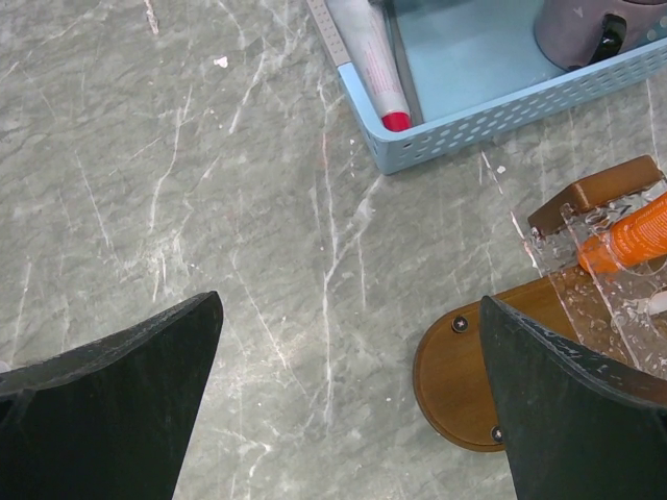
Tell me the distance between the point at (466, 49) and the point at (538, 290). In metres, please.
~0.225 m.
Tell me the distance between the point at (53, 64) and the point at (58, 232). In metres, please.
~0.154 m.
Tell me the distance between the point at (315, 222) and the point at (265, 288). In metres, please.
~0.065 m.
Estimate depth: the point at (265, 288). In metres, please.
~0.355 m.
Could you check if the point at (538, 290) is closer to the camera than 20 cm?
No.
